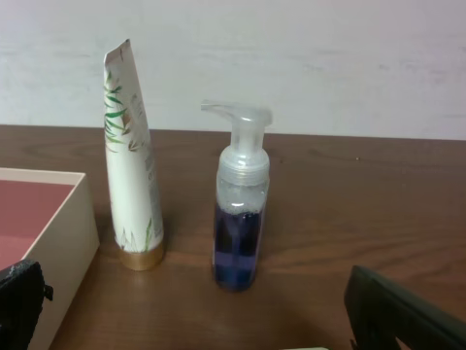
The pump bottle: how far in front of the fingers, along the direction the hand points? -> 159 millimetres
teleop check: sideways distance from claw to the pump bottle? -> right: 41 millimetres
